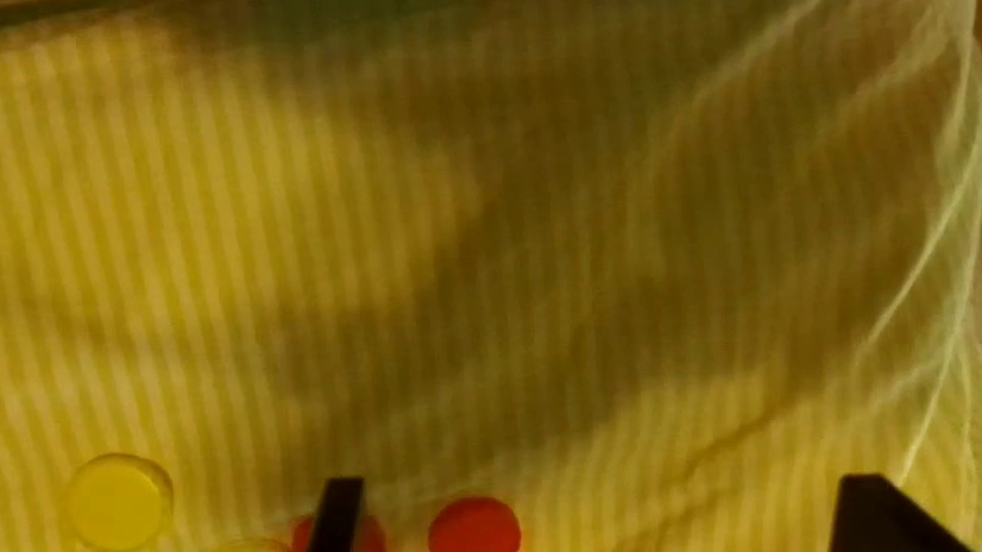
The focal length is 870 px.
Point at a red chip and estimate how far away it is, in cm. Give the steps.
Location: (477, 532)
Endpoints: (429, 538), (521, 538)
Size in the image = 521 - 429 = 92 px
Physical size ≈ 3.1 cm
Depth = focal length * physical size / size in the image = 870 * 3.1 / 92 = 29.3 cm
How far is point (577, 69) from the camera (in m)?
0.253
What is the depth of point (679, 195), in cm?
26.3
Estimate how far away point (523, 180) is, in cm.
26.0
